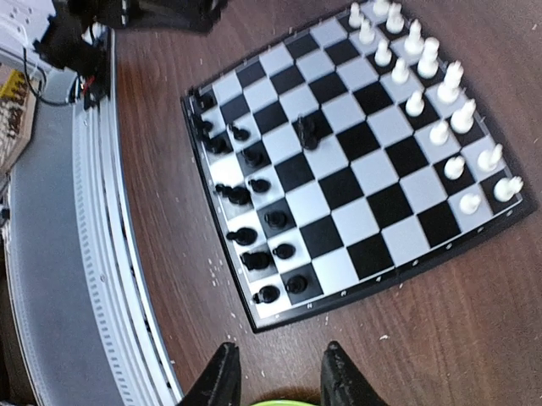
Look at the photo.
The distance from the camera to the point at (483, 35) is 22.2 centimetres.
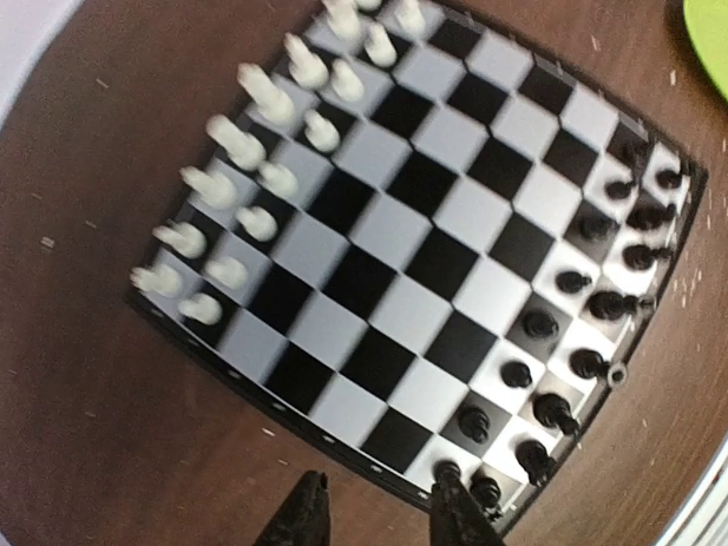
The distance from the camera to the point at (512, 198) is 20.4 centimetres.
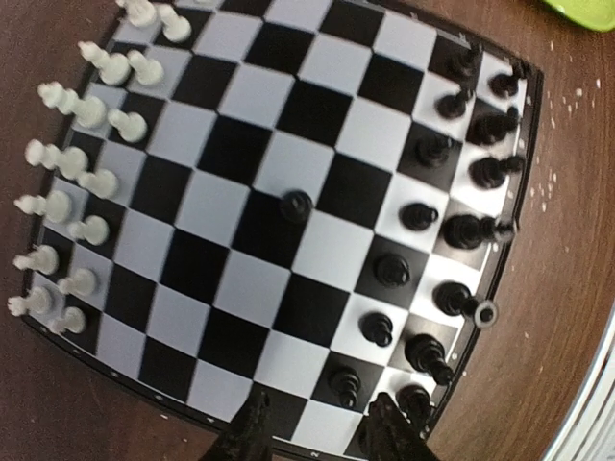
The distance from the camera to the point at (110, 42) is 15.3 centimetres.
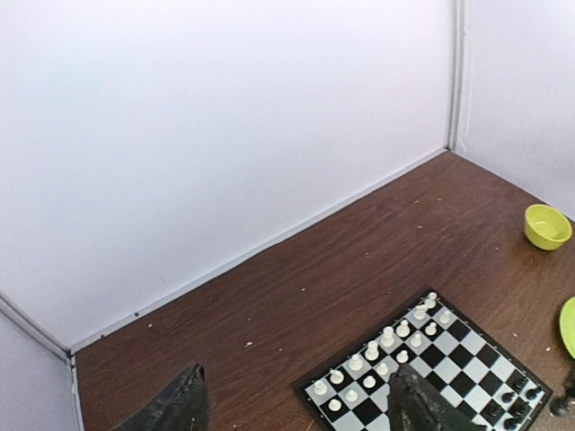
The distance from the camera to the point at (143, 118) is 40.8 centimetres.
